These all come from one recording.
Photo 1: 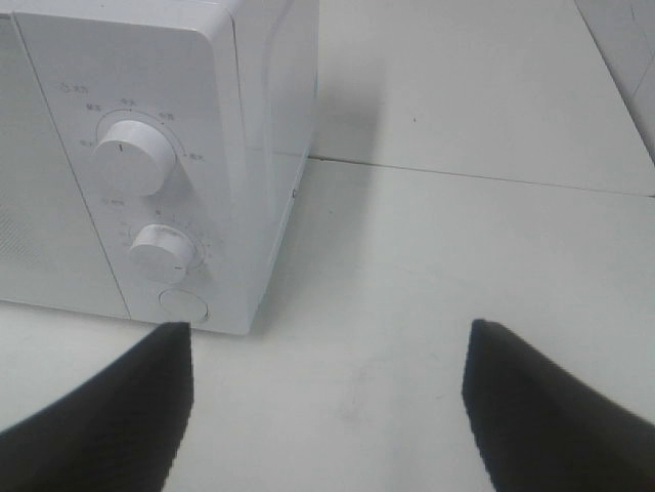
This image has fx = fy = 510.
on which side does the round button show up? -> left
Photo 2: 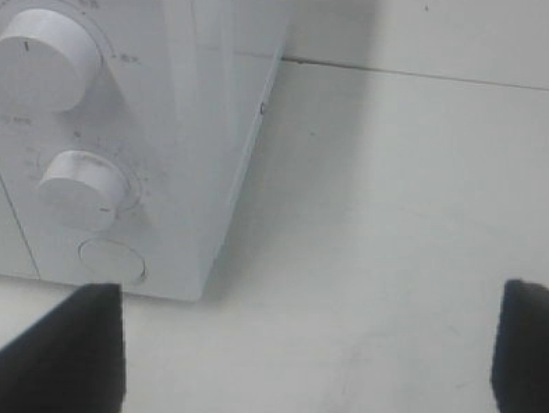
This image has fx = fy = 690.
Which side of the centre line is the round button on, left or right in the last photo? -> left
